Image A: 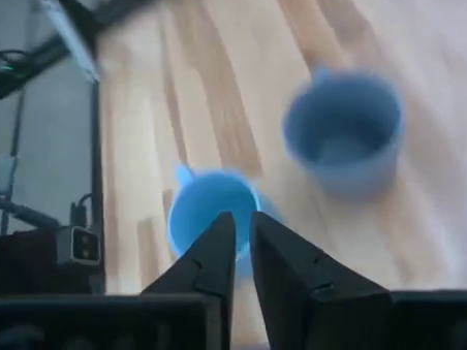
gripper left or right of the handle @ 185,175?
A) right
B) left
A) right
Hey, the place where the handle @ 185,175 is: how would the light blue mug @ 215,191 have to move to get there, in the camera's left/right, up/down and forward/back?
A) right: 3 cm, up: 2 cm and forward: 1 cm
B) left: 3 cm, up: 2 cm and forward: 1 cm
B) left: 3 cm, up: 2 cm and forward: 1 cm
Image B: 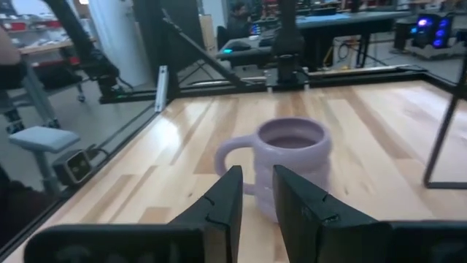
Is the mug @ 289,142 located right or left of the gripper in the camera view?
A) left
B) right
B) right
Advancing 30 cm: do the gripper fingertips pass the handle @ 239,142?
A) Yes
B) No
A) Yes
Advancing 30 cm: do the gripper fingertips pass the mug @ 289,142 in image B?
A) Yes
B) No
A) Yes
